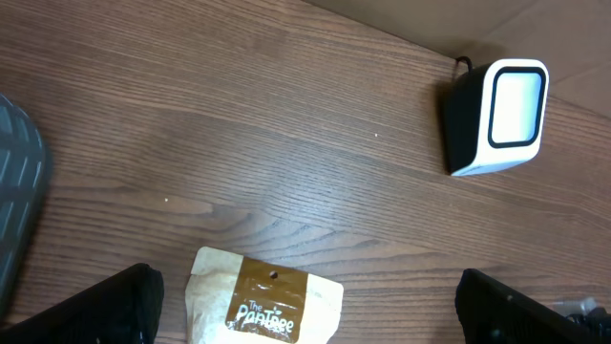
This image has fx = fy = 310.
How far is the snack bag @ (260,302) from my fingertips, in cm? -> About 21.3 cm
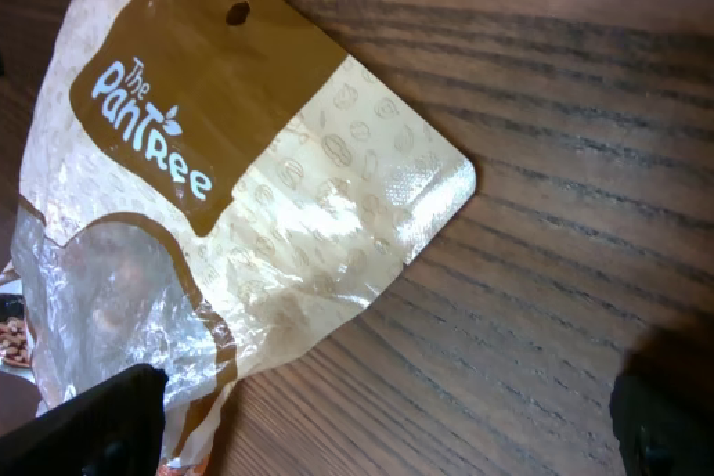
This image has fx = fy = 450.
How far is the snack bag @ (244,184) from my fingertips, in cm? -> About 6.2 cm
